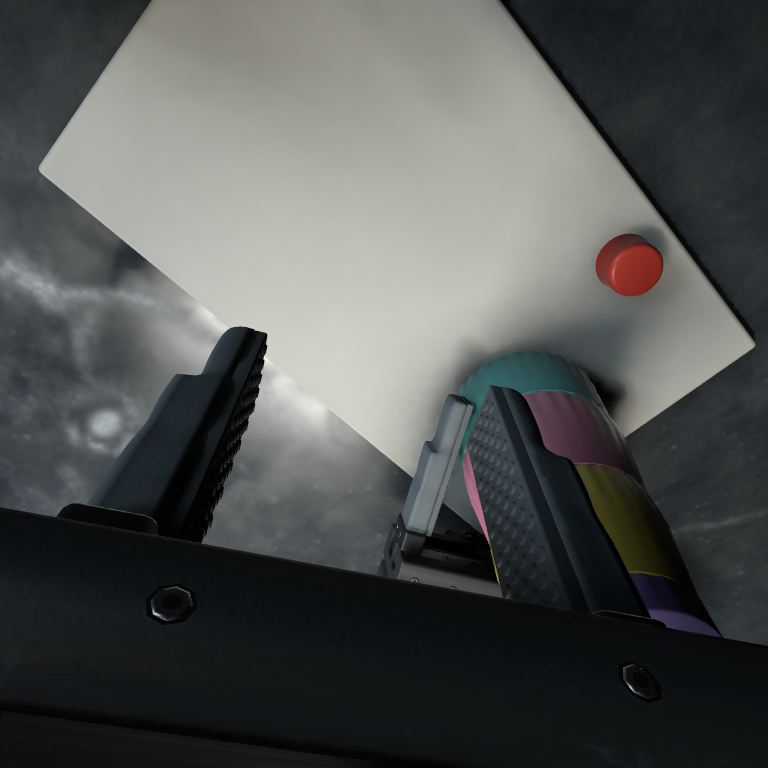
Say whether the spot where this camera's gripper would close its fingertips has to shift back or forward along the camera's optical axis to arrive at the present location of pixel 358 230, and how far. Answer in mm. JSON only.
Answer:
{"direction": "forward", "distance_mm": 131}

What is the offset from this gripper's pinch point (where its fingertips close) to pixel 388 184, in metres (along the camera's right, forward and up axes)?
(0.005, 0.121, 0.098)

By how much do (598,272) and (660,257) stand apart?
30 millimetres

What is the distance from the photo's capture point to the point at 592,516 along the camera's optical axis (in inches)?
4.33

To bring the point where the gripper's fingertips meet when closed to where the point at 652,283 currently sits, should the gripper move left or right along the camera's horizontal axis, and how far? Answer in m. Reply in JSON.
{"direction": "right", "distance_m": 0.135}

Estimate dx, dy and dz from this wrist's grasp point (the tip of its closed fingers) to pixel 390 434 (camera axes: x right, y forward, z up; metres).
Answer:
(0.007, 0.189, -0.029)

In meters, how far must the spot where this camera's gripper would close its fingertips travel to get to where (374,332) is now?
0.160

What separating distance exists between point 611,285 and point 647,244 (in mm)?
24

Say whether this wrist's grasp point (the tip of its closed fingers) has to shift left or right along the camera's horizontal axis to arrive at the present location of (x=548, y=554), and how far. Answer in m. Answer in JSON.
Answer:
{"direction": "right", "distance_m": 0.032}

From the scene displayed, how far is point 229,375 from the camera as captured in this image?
0.395 ft

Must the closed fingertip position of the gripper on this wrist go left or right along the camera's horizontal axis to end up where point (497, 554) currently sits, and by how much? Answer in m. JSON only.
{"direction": "right", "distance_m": 0.027}

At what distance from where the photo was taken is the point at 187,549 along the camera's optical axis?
0.062 m

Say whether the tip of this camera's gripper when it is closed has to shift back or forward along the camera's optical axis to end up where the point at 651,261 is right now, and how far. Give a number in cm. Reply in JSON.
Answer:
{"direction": "forward", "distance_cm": 12.2}

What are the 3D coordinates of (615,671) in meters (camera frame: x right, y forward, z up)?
(0.025, 0.063, -0.032)

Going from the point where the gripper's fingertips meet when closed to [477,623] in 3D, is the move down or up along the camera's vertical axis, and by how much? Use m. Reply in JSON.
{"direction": "down", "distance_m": 0.025}

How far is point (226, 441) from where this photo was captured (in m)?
0.104

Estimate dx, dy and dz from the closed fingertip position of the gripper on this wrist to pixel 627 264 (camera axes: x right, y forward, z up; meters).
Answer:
(0.121, 0.122, 0.060)

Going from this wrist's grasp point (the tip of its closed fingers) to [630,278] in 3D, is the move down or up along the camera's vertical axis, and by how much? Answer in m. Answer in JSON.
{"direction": "up", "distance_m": 0.053}

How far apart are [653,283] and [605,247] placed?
1.16 inches

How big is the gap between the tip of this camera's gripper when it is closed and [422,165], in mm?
158
